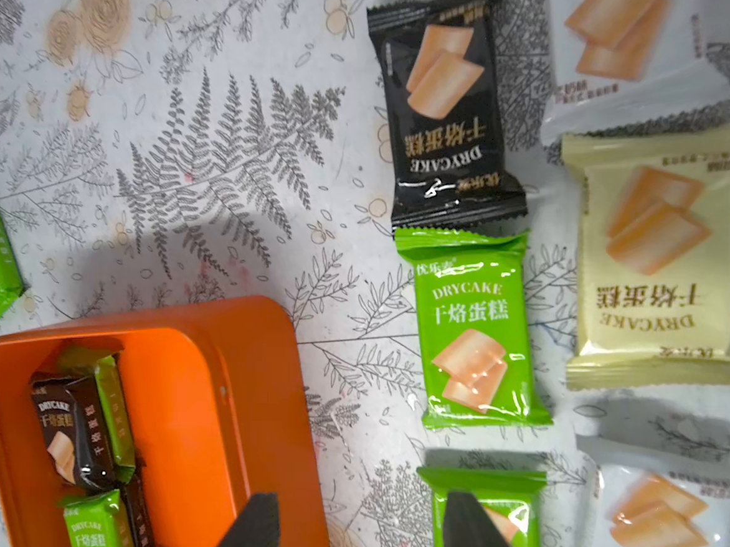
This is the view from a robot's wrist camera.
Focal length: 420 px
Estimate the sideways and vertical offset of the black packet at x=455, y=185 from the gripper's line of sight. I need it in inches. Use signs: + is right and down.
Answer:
[+1.4, -1.8]
